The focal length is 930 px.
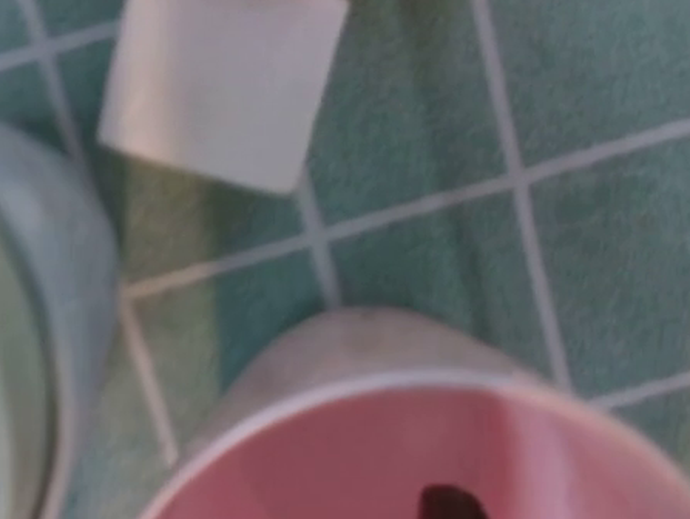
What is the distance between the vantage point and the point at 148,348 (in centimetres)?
19.2

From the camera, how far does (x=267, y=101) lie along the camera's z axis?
0.502 ft

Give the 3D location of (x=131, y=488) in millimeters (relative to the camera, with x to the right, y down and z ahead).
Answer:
(-46, 50, 197)

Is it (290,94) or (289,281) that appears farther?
(289,281)

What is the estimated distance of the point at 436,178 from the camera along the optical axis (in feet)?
0.618

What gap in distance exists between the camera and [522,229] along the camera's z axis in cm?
19.1

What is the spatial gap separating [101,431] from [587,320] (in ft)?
0.341

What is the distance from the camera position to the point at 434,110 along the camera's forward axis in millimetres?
186

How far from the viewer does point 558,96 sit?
18.7cm

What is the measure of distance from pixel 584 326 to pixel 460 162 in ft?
0.140

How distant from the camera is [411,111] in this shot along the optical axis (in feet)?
0.608

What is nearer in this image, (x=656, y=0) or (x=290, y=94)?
(x=290, y=94)

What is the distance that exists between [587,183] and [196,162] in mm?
80

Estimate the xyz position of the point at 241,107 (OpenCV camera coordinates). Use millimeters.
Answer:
(-17, -25, 153)

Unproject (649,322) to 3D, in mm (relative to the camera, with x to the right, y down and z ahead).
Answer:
(62, 13, 196)

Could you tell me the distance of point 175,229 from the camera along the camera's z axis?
188 mm

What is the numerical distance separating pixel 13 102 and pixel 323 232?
6.6cm

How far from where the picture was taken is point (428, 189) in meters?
0.189

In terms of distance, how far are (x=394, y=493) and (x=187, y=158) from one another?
0.084m

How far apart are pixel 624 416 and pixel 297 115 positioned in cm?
9.8

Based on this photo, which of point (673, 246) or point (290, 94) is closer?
point (290, 94)
